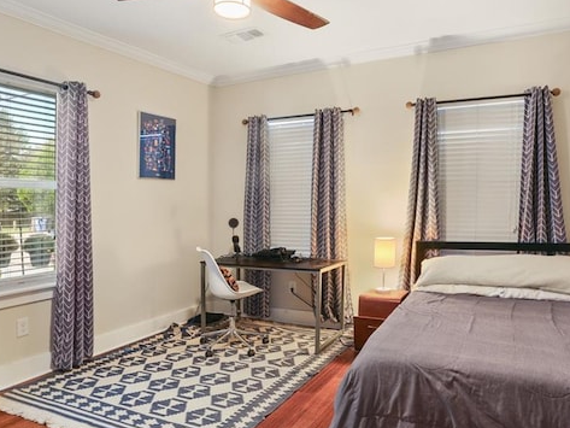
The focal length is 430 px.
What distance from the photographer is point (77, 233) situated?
3346mm

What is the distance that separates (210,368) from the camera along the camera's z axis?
127 inches

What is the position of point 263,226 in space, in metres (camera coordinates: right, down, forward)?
(-0.22, 0.12, 4.44)

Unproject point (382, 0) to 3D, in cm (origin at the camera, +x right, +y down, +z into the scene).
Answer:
(66, -145, 284)

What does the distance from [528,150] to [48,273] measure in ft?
12.4

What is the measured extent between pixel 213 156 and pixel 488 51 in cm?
296

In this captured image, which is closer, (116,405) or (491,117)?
(116,405)

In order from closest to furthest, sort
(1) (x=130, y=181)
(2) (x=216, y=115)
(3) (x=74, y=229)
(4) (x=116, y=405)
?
1. (4) (x=116, y=405)
2. (3) (x=74, y=229)
3. (1) (x=130, y=181)
4. (2) (x=216, y=115)

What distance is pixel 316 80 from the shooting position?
424 centimetres

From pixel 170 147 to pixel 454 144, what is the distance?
8.85ft

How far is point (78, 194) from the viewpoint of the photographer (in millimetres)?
3339

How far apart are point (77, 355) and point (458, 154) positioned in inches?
135

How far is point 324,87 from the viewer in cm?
420

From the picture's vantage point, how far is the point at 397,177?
3854 mm

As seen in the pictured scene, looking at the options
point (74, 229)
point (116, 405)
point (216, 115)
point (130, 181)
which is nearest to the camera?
point (116, 405)

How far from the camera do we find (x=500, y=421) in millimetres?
1593

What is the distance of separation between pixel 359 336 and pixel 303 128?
210cm

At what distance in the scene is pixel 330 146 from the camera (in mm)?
4074

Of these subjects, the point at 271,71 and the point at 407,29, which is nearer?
the point at 407,29

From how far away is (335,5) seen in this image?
2.93 meters

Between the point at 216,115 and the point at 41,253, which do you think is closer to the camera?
the point at 41,253

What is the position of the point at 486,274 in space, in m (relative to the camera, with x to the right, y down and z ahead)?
(1.47, 0.44, 3.03)

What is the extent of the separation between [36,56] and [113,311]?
2093mm
